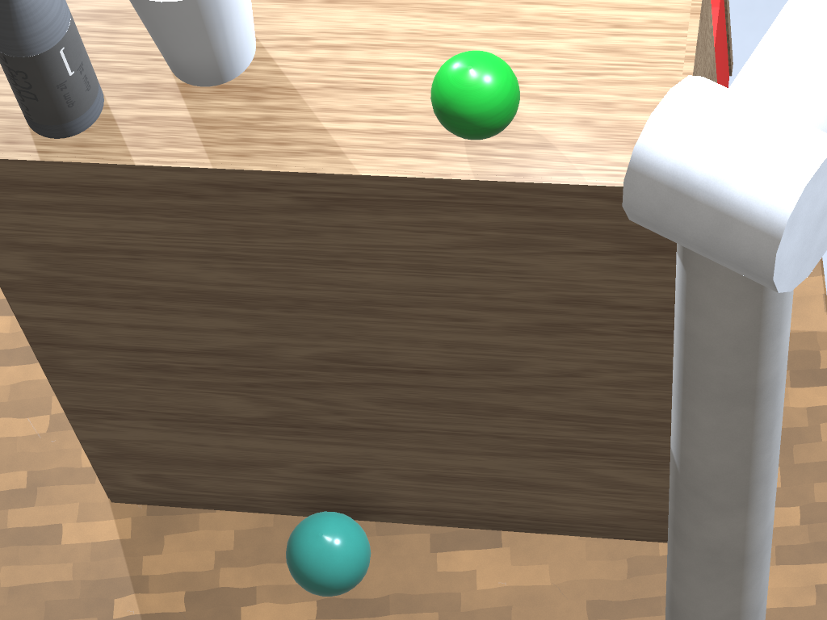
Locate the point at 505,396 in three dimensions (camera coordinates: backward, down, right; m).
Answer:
(-1.860, 0.063, 0.067)

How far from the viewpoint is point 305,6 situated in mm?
1728

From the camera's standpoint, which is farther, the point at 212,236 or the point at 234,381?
the point at 234,381

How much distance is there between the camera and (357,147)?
1.66m

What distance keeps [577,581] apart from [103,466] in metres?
0.39

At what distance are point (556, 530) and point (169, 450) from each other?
311 millimetres

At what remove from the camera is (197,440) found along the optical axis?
6.537 feet

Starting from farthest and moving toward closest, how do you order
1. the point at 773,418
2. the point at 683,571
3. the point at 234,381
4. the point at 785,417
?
the point at 785,417 > the point at 234,381 > the point at 683,571 > the point at 773,418

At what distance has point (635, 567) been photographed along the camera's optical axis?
200.9 centimetres

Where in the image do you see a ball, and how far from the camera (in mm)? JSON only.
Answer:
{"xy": [328, 554], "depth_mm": 1983}

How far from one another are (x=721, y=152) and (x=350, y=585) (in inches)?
29.44

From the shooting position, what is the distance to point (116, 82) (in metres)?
1.72

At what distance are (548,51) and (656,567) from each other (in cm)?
50.6

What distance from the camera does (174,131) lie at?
5.533 ft

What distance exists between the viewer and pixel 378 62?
1693 mm

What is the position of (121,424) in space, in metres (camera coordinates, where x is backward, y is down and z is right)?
(-1.989, 0.088, -0.226)

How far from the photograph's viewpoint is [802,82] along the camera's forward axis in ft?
4.58

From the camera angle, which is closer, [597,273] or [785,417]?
[597,273]
